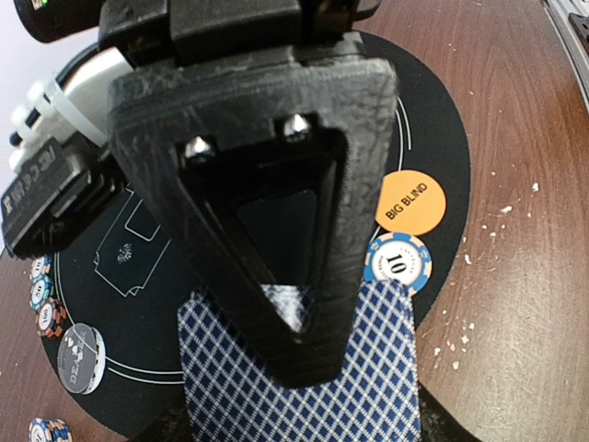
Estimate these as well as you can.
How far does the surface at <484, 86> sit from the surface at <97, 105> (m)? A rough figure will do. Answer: 0.29m
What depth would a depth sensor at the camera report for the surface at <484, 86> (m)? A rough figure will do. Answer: 0.23m
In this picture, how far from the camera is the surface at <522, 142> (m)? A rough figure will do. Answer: 0.19m
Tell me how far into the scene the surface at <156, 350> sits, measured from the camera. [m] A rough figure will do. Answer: 0.19m
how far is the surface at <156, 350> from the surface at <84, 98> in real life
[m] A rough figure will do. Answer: 0.17m
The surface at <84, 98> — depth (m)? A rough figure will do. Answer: 0.08m
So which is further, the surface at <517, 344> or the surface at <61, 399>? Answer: the surface at <61, 399>
